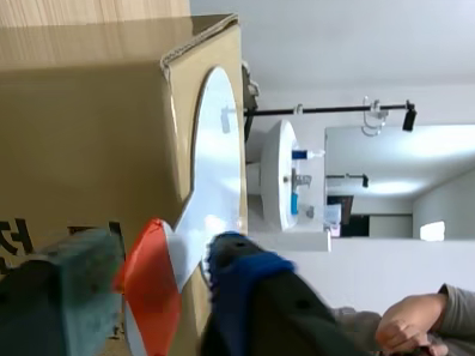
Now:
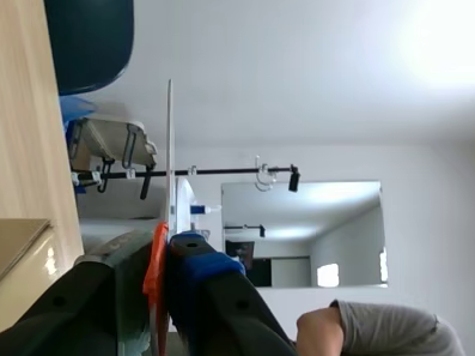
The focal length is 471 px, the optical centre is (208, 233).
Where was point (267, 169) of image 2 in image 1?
[379, 107]
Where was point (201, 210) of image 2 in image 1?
[303, 155]
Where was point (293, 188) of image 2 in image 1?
[408, 128]
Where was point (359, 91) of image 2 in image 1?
out of view
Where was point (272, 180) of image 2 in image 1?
[380, 123]
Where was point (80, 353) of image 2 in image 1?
on the gripper
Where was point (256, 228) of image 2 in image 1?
[359, 177]
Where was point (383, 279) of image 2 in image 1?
out of view
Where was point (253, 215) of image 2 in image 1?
[354, 166]
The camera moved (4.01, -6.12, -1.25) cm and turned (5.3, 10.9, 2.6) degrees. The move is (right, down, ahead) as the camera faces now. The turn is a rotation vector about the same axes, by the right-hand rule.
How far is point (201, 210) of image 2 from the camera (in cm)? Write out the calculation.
Same point in image 1: (303, 155)
Lens distortion: small
With the camera's turn undone = (303, 155) rotated by (-5.3, -10.9, -2.6) degrees = (209, 198)
Shift in y = 198 - 210 = -12 px
Pixels from centre = 198 - 233 = -35 px
Depth = (focal length × move down - pixels from centre × move ahead) / shift = (471 × (-6.12) - (-35) × (-1.25)) / (-12) = (-2882.52 - 43.75) / (-12) = -2926.27 / (-12) = 243.9 cm
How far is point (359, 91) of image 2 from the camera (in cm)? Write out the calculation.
Same point in image 1: out of view, so can't triangulate
Depth ≈ 192.2 cm
